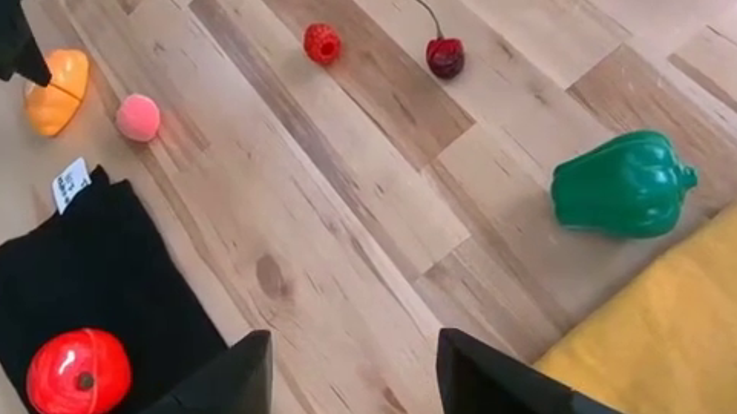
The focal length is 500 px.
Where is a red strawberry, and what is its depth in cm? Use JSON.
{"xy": [324, 43], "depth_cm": 31.3}
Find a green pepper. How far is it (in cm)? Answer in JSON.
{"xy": [619, 187], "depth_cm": 21.8}
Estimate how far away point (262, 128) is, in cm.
33.7
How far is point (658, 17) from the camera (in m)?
0.261
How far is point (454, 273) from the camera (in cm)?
27.5
